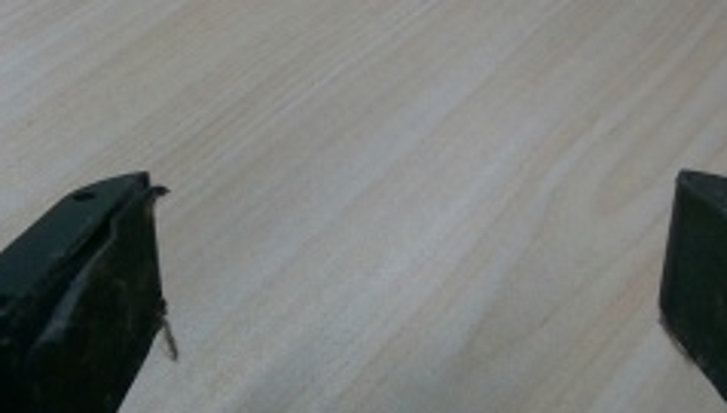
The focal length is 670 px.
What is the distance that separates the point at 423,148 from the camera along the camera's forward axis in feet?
0.532

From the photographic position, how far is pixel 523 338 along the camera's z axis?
0.452 feet

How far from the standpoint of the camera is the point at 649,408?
5.14 inches

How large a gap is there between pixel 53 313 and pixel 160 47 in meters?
0.124

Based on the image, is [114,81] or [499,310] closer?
[499,310]

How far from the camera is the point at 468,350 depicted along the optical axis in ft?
0.447

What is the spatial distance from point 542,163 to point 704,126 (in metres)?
0.045

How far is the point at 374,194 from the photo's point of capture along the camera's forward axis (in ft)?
0.510

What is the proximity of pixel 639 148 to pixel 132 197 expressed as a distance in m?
0.125

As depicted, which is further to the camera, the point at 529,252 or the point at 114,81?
the point at 114,81

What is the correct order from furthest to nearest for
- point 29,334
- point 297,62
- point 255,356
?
1. point 297,62
2. point 255,356
3. point 29,334

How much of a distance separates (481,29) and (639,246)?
7.5 centimetres

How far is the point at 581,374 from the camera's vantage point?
134mm

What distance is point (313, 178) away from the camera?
15.7cm

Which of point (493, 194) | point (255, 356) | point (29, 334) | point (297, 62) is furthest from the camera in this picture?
point (297, 62)

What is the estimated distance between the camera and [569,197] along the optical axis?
0.155 m

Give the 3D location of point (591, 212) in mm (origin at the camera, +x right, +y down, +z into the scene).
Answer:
(52, 1, 153)

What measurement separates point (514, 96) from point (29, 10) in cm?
13.9

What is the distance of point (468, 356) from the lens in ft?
0.445

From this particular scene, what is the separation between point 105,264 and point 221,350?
6.1 centimetres

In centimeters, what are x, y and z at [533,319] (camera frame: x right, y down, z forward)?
(3.5, 2.3, 14.0)

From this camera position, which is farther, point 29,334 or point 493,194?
point 493,194

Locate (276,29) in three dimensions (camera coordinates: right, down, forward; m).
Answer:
(-0.025, -0.050, 0.184)
